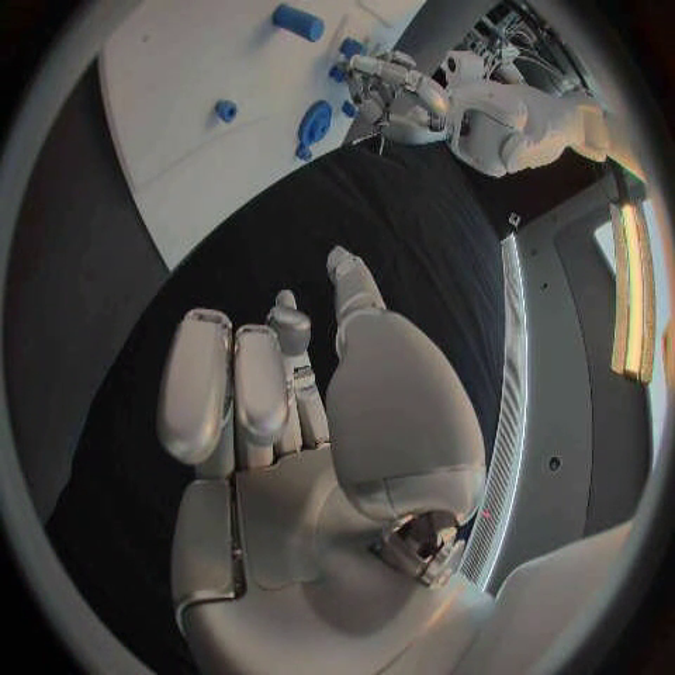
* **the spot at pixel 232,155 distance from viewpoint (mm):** 147
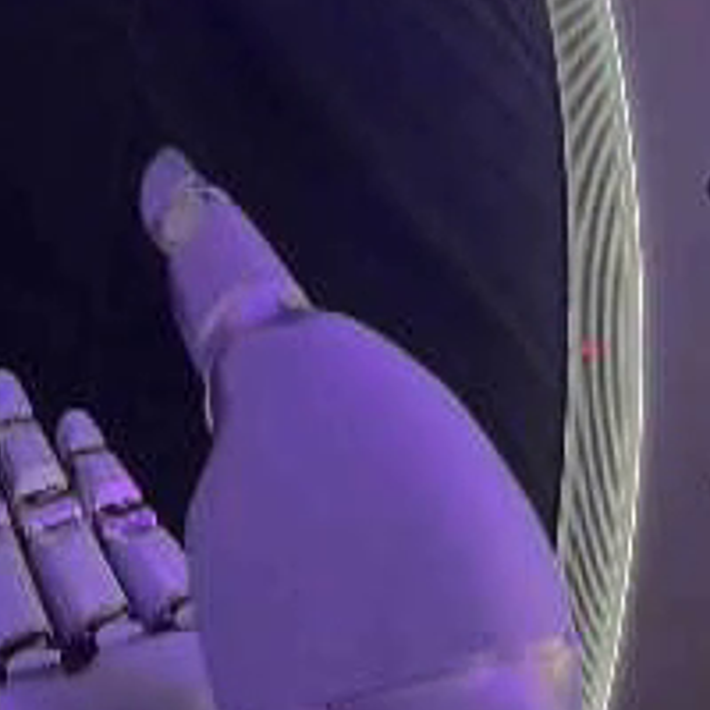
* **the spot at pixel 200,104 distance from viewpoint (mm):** 678
